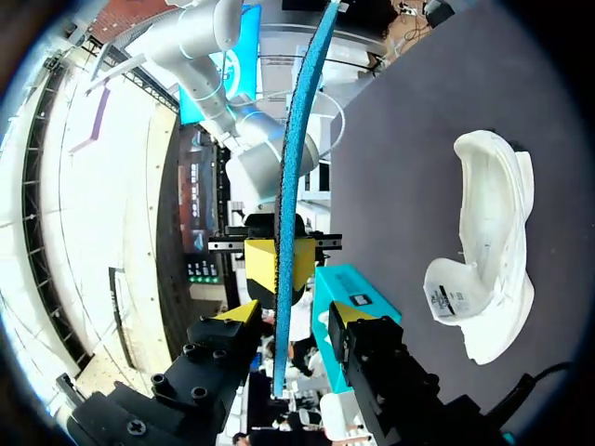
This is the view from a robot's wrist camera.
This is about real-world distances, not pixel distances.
Between point 150,178 and point 346,289, the distance is 6.01 m.
Point 295,360 has a depth from the camera of 1.57 m.
Of point 150,178 and point 391,282, the camera is farther from point 150,178.
Point 346,289 is at a depth of 0.55 m.
In this image, the depth of point 205,298 is roughly 6.42 m.
The estimated depth of point 197,255 from the camera is 6.14 m.
Relative to the camera, point 254,94 sits at a depth of 1.24 m.
